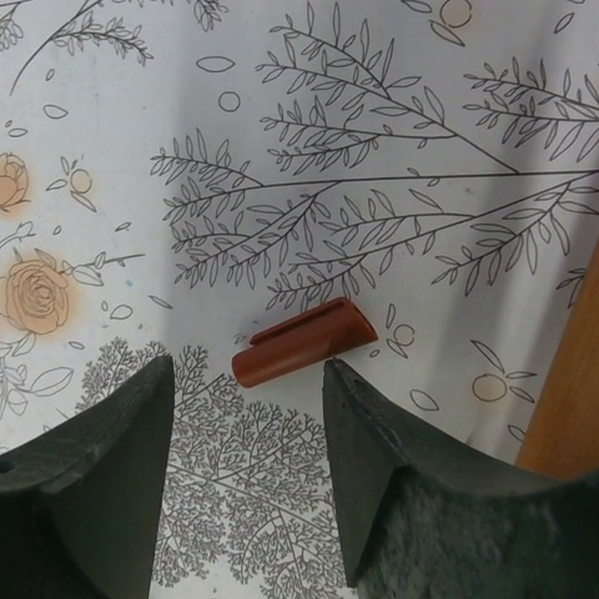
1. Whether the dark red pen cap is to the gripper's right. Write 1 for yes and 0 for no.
1
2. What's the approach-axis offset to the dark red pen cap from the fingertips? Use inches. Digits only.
0.3
